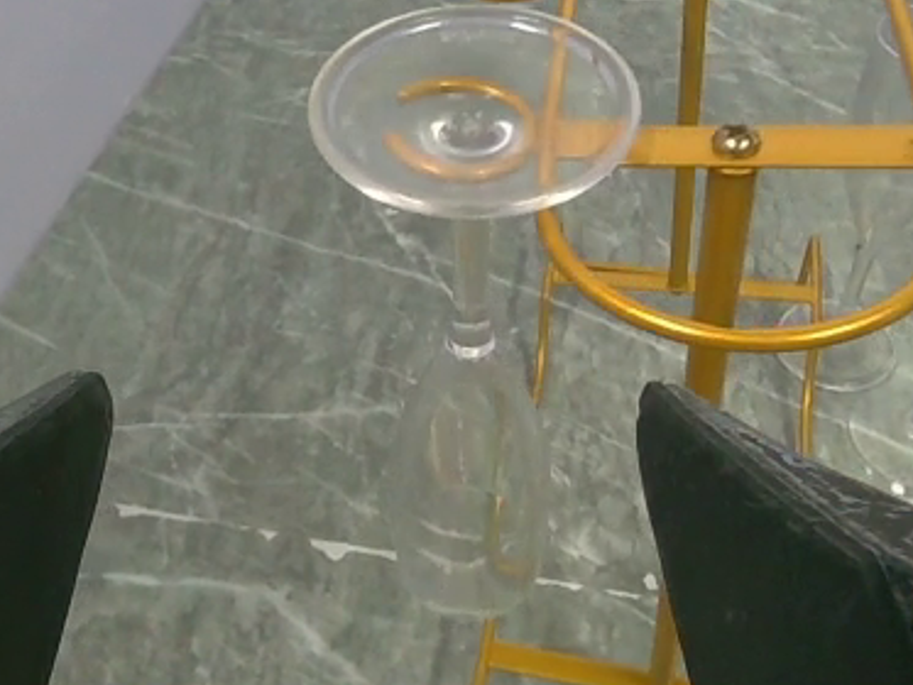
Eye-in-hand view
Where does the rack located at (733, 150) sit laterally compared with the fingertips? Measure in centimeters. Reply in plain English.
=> About 6.9 centimeters right, I think.
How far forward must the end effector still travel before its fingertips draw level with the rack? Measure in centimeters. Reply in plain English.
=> About 6.3 centimeters, forward only.
